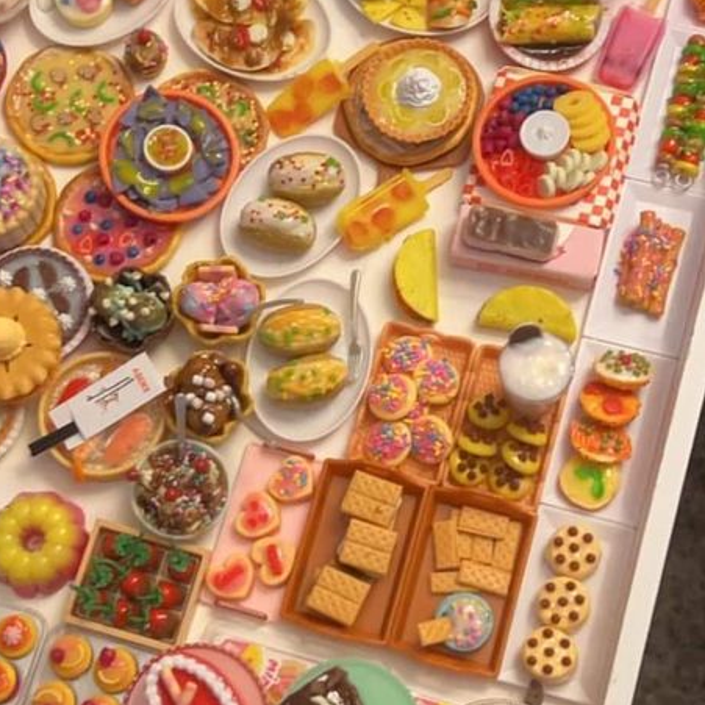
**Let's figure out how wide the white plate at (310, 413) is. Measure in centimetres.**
roughly 5.4 cm

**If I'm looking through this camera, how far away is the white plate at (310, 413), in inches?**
roughly 24.2 in

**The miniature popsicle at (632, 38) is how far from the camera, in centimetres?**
roughly 63.4 cm

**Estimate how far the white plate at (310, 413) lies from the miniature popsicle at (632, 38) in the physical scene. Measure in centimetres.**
roughly 16.4 cm

